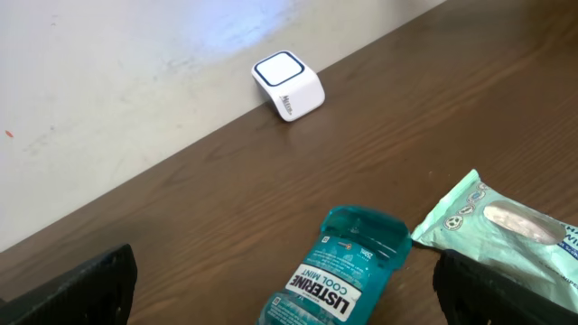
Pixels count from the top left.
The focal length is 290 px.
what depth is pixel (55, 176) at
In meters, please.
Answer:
0.518 m
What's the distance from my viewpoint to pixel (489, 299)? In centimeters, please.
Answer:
7.0 cm
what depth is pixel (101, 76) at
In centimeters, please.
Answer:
48.9 cm
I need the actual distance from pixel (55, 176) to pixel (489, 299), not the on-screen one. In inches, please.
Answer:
25.6 in
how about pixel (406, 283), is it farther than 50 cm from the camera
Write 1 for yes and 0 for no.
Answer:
0
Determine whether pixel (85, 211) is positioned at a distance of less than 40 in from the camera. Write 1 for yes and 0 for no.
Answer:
1
